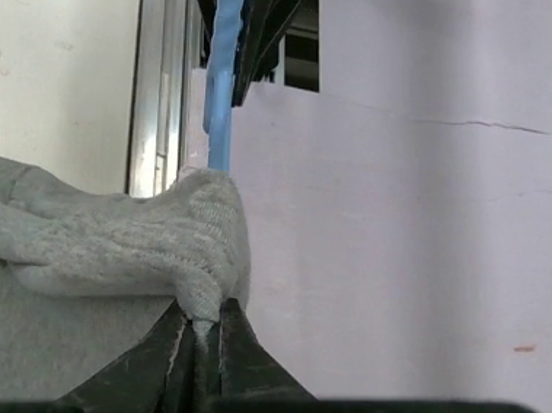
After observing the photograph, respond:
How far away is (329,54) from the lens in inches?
22.08

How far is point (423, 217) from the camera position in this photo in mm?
552

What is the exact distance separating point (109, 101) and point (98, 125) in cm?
2.4

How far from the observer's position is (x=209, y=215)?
0.444ft

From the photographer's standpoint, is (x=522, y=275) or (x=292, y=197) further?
(x=522, y=275)

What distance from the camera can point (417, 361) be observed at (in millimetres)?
509

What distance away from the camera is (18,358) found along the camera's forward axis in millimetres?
296

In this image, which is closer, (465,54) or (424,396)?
(424,396)

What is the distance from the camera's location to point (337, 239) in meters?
0.51

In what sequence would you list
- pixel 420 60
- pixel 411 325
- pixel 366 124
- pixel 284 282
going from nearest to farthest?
pixel 284 282 → pixel 411 325 → pixel 366 124 → pixel 420 60

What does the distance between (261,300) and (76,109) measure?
0.705 feet

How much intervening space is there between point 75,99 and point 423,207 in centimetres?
32.8

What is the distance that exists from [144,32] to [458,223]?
0.34 m

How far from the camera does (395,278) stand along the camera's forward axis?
52.2cm

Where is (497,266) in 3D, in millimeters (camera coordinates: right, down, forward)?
(214, 59, 569)

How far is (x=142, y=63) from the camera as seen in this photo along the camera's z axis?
19.11 inches

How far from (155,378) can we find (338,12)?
541mm

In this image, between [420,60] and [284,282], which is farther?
[420,60]

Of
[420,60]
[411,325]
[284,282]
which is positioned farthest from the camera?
[420,60]

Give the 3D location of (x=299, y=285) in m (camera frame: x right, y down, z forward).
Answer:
(0.019, 0.067, 0.484)

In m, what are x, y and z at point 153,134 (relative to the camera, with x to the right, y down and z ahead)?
(-0.102, -0.059, 0.473)

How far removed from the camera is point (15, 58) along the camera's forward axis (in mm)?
445

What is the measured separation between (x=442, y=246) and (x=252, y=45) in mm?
356
